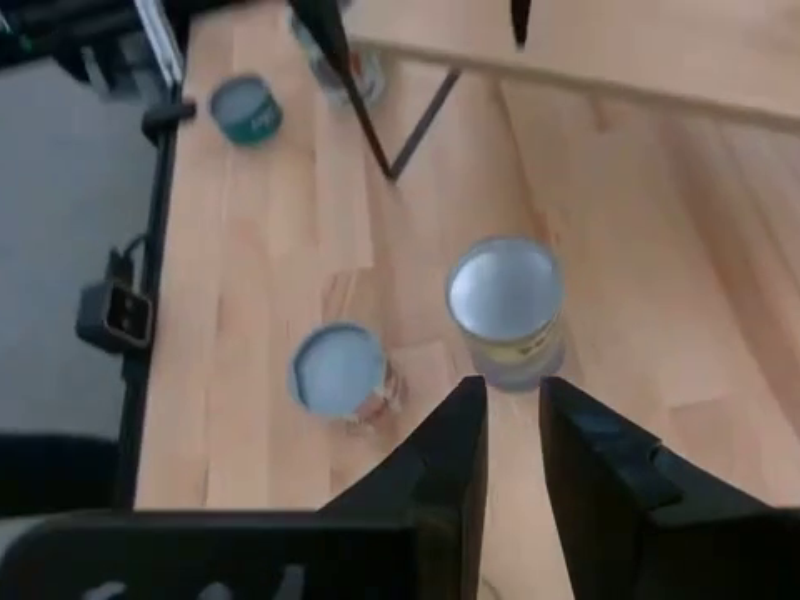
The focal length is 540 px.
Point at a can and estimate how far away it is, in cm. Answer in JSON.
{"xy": [502, 284], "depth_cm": 30.4}
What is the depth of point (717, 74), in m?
0.282
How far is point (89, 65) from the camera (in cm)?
68.0
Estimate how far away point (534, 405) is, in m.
0.367
